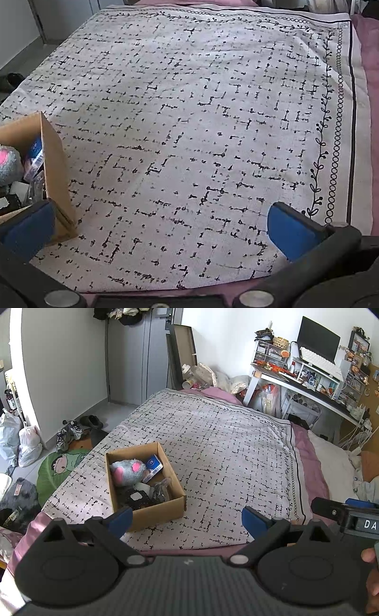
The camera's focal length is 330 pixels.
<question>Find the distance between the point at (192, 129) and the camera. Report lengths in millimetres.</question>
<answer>540 millimeters</answer>
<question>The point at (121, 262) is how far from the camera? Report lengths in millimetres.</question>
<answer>397 millimeters</answer>
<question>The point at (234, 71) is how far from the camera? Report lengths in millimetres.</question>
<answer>630 millimeters</answer>
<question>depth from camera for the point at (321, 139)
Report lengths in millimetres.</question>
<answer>500 millimeters</answer>
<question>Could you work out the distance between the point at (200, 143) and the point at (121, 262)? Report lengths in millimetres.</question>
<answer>220 millimeters</answer>
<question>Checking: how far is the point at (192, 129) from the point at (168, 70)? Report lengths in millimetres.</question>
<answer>199 millimeters</answer>
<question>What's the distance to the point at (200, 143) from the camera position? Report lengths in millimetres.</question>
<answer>518 millimeters</answer>
